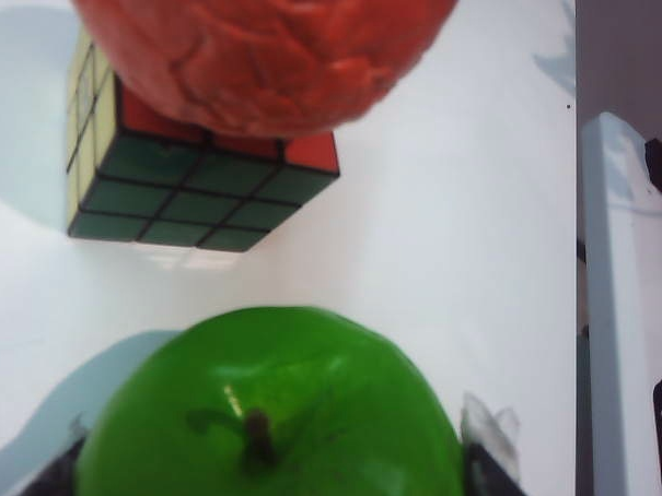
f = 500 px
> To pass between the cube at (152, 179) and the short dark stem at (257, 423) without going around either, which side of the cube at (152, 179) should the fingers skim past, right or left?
right
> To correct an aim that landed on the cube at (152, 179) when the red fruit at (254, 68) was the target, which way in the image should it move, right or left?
right
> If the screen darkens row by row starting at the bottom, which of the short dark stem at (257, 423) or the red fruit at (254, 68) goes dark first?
the short dark stem
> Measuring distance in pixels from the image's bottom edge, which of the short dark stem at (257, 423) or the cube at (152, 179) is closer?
the short dark stem
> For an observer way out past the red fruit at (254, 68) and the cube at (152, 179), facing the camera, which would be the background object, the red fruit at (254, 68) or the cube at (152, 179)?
the red fruit
